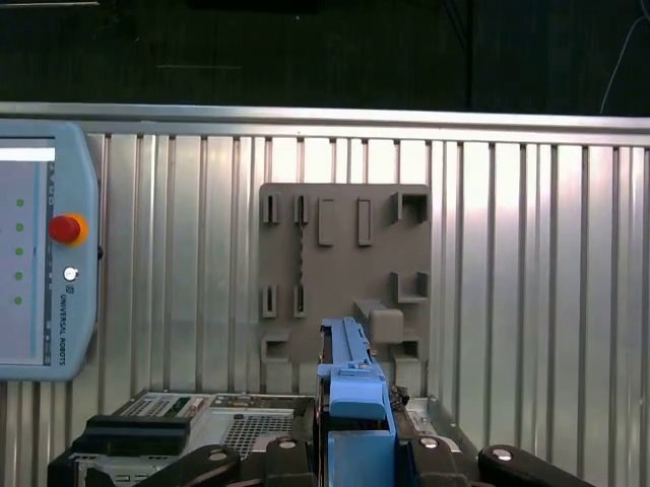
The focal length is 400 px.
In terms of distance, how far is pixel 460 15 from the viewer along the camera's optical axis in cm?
125.2

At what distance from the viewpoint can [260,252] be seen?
0.485m

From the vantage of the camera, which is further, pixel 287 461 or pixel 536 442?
pixel 536 442

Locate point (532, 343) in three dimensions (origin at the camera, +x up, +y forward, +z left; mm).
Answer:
(-118, 498, -260)

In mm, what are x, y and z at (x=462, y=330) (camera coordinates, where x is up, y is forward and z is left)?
(-101, 497, -172)

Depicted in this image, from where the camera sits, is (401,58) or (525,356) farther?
(401,58)

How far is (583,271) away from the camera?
500mm

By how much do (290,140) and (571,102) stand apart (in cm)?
126.5

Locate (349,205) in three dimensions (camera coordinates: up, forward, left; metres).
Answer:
(0.052, 0.484, -0.032)

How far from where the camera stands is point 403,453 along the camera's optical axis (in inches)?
4.57

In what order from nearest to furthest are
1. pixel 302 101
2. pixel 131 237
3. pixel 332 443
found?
pixel 332 443 → pixel 131 237 → pixel 302 101

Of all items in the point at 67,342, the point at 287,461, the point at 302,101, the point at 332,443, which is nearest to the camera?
the point at 287,461

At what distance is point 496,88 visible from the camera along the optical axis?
1325mm

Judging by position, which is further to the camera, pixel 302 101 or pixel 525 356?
pixel 302 101

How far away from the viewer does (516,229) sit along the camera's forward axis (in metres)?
0.499

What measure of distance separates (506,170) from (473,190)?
48 millimetres

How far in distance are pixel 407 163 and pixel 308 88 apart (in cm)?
92.6

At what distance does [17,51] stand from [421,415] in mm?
1608

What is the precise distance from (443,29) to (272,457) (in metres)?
1.498

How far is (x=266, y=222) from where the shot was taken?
46.6 cm

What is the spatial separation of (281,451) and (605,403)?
55.3 centimetres

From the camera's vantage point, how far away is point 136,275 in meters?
0.489

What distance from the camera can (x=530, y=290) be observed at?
1.636 feet
